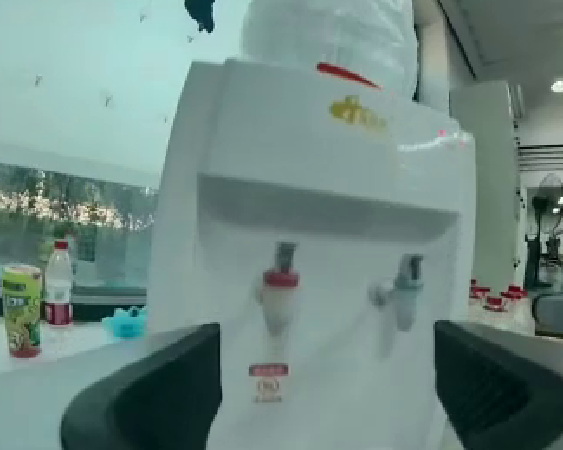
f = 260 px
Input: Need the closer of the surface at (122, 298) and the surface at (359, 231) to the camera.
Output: The surface at (359, 231) is closest.
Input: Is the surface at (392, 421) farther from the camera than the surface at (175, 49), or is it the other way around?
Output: I think the surface at (175, 49).
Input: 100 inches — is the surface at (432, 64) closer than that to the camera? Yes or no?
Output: Yes.
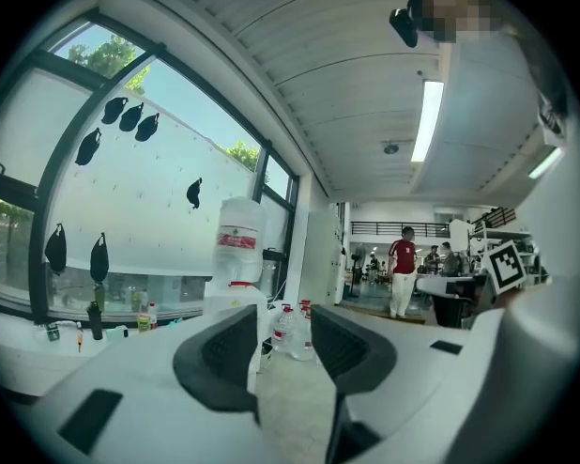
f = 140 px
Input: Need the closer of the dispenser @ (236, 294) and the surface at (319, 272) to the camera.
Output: The dispenser @ (236, 294) is closest.
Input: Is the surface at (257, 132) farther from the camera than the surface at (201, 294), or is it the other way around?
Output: I think the surface at (257, 132).
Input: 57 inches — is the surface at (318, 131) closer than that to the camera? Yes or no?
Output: No.
